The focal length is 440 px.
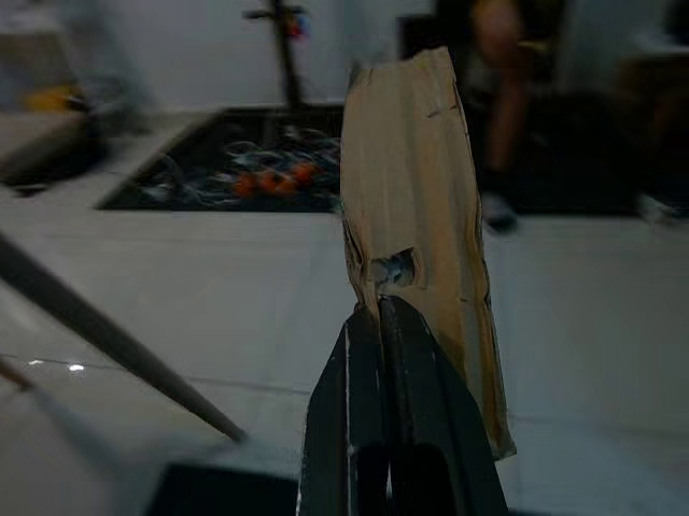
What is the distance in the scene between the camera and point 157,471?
895 mm

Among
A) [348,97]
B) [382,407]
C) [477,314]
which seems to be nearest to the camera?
[382,407]

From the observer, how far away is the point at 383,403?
7.7 centimetres

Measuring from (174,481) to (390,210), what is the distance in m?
0.947

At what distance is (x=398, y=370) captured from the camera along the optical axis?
0.270 feet

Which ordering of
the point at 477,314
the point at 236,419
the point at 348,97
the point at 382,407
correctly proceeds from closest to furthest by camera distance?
the point at 382,407
the point at 477,314
the point at 348,97
the point at 236,419

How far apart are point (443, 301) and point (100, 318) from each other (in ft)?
2.252

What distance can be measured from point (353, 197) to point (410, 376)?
74mm

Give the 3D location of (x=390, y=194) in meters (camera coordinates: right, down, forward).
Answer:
(0.015, -0.018, 0.137)

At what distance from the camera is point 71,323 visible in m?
0.612

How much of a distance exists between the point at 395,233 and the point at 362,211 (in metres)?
0.014

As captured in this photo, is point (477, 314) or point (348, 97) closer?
point (477, 314)

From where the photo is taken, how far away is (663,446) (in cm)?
80.6

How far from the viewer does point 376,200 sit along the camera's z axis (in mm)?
137

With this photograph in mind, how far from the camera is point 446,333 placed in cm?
11.6

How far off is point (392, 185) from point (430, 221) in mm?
18

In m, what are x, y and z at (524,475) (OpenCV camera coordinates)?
(0.329, 0.403, 0.792)

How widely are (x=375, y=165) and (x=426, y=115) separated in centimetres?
2.5

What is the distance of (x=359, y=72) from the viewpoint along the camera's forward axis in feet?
0.541

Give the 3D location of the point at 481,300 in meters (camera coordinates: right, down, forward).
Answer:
(0.038, 0.013, 0.121)

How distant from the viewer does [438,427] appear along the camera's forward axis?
0.071 metres

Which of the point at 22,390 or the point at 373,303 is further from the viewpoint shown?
the point at 22,390

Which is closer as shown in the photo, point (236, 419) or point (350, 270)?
point (350, 270)
